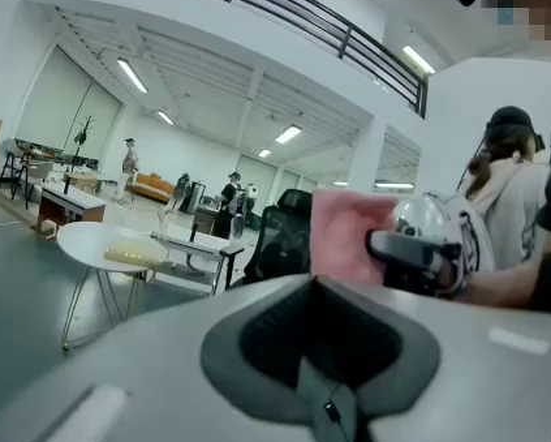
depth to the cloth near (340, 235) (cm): 16
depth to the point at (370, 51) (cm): 194
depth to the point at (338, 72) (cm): 173
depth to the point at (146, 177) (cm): 638
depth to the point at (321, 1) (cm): 178
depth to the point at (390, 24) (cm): 230
